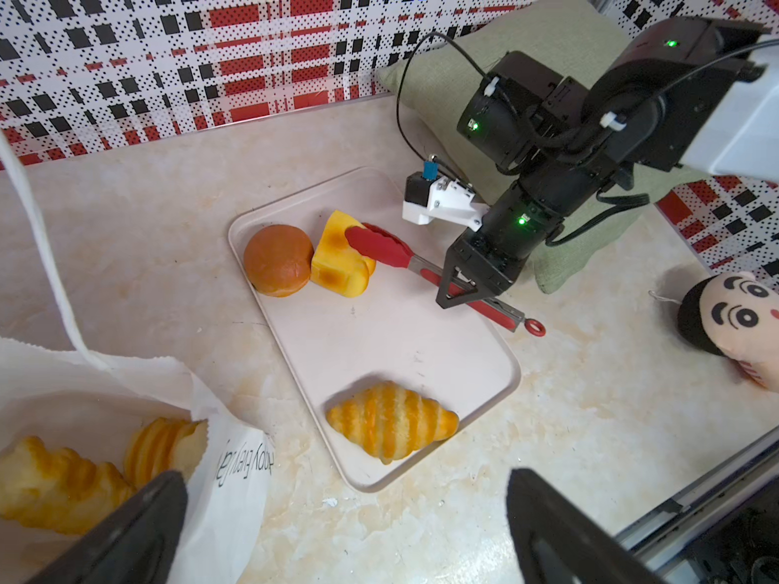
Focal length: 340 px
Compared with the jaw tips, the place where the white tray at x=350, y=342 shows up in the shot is higher.
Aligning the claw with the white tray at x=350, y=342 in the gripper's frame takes 0.9 centimeters right and 16.1 centimeters down.
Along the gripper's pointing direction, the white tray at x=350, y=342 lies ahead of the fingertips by 30.4 centimeters.
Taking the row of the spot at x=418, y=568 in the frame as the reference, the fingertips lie above it.
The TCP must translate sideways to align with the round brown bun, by 8.0 centimeters left.
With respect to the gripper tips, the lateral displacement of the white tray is 0.9 centimeters right.
